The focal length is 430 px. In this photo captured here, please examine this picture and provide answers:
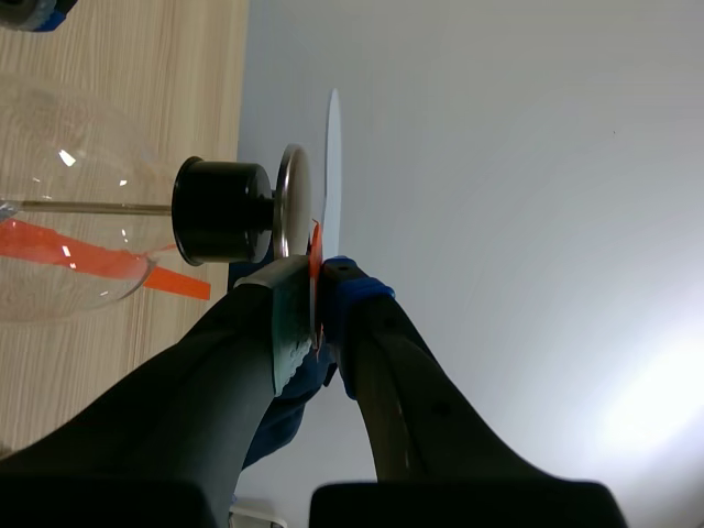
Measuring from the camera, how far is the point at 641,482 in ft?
5.40

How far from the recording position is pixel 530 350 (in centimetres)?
125.8

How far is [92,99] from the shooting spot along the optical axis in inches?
10.84

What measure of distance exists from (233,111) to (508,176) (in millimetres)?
635

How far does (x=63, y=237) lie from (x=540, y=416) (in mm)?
1531

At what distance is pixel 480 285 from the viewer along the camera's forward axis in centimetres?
112.9

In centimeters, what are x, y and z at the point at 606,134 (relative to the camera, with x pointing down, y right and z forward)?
(-27.0, 52.7, 90.7)

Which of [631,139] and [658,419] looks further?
[658,419]

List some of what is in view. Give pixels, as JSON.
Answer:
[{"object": "disc", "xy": [332, 165]}, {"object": "cap", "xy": [294, 198]}]

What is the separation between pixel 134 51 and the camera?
12.77 inches

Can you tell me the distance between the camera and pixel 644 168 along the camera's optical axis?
94.0 cm

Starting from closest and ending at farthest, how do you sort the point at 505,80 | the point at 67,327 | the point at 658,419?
the point at 67,327, the point at 505,80, the point at 658,419

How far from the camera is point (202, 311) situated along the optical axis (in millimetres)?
476

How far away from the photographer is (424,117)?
89.7 centimetres

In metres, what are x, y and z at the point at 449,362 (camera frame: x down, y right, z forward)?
(0.307, 0.275, 1.308)

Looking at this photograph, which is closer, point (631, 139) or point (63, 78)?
point (63, 78)

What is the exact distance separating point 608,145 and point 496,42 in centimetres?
33.7

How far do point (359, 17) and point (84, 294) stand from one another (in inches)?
29.07
